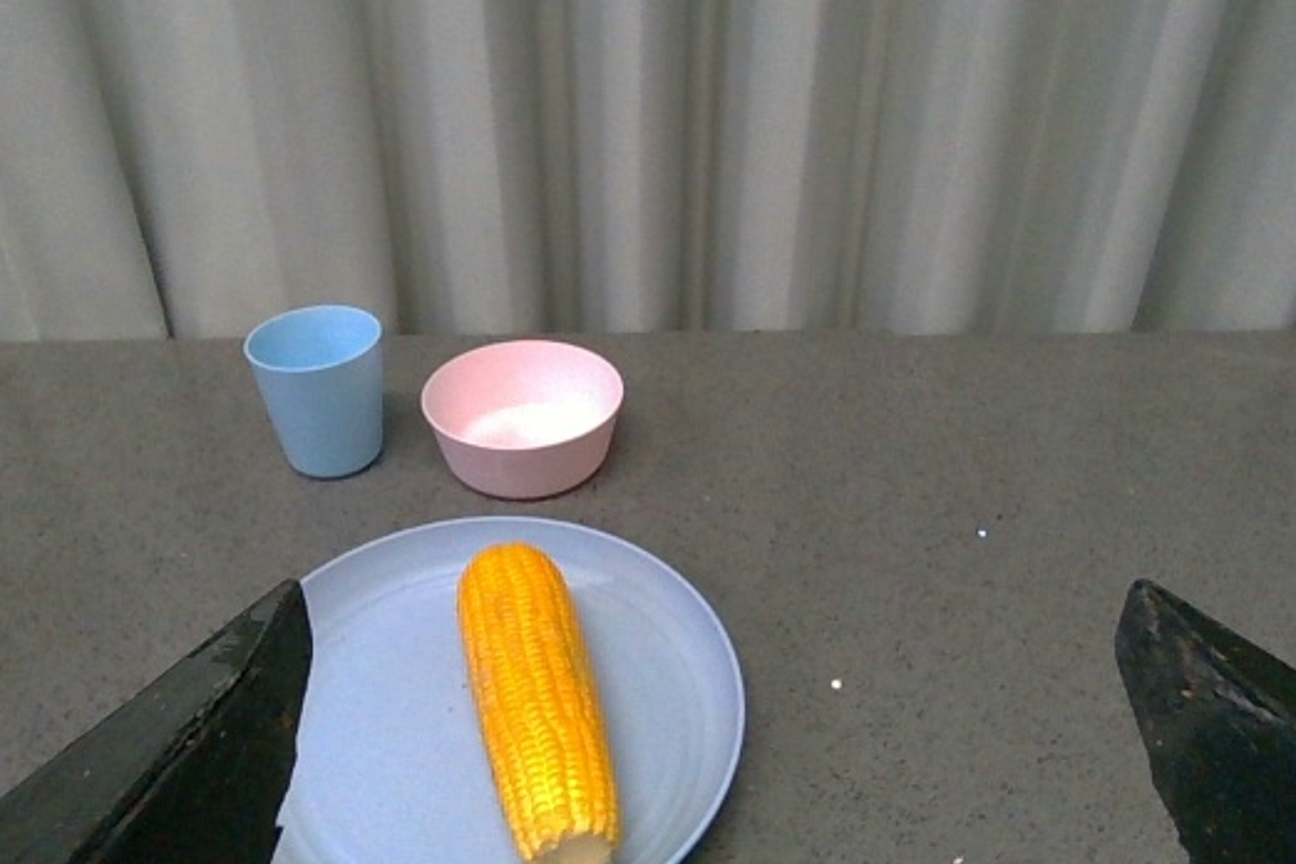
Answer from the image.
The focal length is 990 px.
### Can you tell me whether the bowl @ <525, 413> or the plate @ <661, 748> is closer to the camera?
The plate

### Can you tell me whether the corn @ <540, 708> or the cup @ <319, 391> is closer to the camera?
The corn

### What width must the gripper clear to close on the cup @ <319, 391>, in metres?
0.067 m

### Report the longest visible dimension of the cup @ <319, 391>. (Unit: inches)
4.2 in

